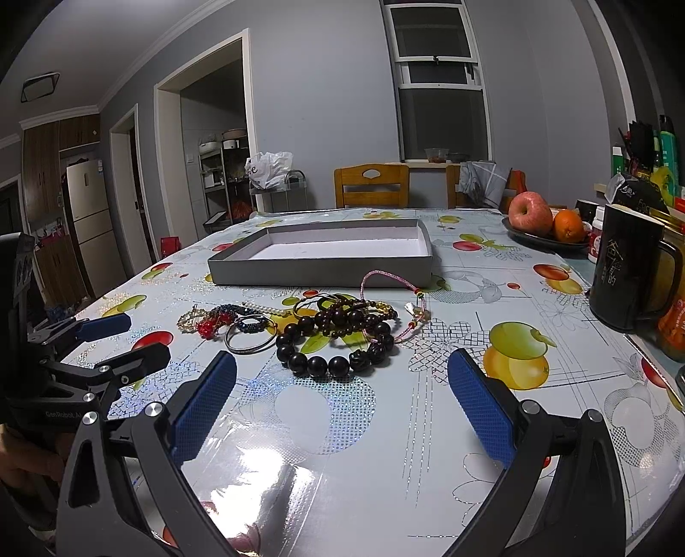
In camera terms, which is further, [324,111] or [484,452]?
[324,111]

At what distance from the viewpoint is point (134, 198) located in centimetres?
251.2

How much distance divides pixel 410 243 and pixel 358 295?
187 millimetres

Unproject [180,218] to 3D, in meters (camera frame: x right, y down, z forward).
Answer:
(-1.559, -0.612, 2.205)

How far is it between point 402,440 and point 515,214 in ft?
1.457

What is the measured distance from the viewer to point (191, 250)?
55.8 cm

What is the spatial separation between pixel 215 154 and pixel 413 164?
6.642ft

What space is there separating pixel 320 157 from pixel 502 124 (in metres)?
1.089

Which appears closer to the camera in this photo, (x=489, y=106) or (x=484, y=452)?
(x=484, y=452)

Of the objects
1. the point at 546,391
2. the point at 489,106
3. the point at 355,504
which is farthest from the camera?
the point at 489,106

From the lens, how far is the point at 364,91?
3.930ft

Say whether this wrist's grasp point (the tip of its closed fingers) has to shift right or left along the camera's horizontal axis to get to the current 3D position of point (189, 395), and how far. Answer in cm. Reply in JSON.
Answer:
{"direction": "left", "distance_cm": 5.3}

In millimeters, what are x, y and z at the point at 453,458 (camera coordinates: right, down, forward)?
(59, 92, 104)

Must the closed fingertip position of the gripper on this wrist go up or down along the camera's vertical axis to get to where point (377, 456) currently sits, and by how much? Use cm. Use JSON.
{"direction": "down", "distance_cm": 5.4}

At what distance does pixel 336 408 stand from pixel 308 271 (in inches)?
7.12

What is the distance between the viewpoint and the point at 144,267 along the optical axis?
2.801 metres

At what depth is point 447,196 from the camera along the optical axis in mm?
1317

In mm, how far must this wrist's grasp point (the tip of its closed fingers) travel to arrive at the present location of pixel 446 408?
75

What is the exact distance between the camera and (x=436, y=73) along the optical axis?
111.2 cm

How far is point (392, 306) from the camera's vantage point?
0.843 ft

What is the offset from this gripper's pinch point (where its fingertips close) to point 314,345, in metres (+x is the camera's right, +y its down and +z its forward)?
(-0.021, 0.016, 0.081)

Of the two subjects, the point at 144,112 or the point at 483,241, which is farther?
the point at 144,112

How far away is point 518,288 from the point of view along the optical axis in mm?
258

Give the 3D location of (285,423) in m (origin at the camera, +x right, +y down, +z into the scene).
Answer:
(-0.032, 0.084, 0.139)

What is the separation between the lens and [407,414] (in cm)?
13.7

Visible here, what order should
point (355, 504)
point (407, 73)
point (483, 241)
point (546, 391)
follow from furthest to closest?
point (407, 73)
point (483, 241)
point (546, 391)
point (355, 504)

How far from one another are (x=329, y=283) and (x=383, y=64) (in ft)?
4.823
